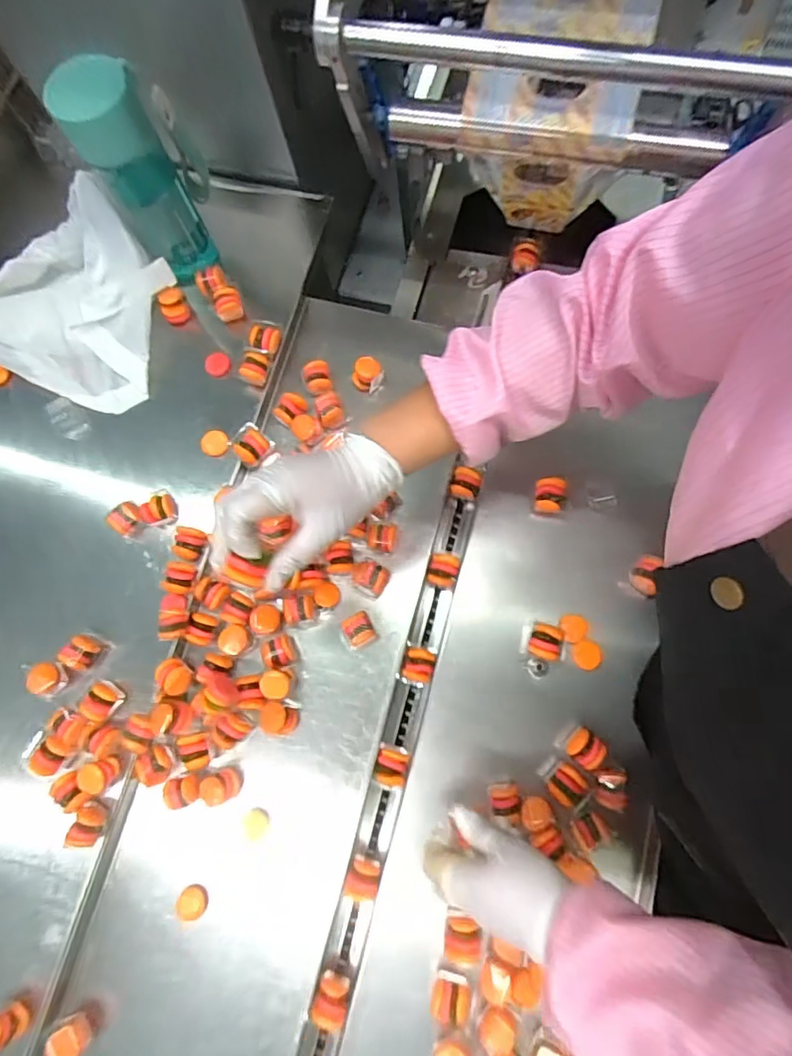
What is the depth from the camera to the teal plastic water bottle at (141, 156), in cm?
55.9
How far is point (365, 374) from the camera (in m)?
0.60
